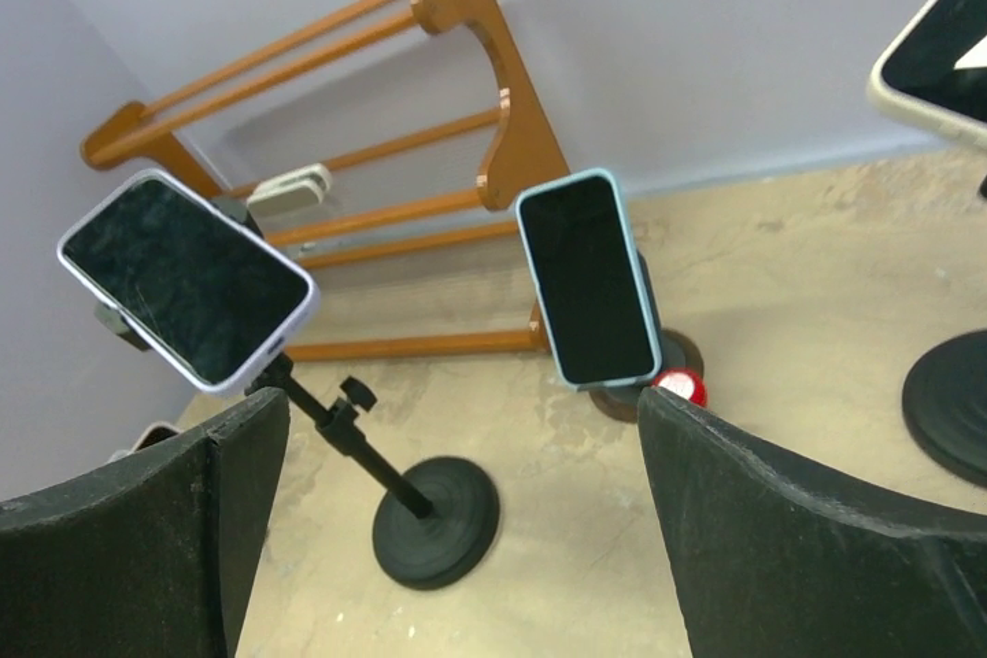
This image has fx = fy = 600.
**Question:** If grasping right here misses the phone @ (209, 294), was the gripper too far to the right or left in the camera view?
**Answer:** Right

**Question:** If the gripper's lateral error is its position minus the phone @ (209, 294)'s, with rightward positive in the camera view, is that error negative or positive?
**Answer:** Positive

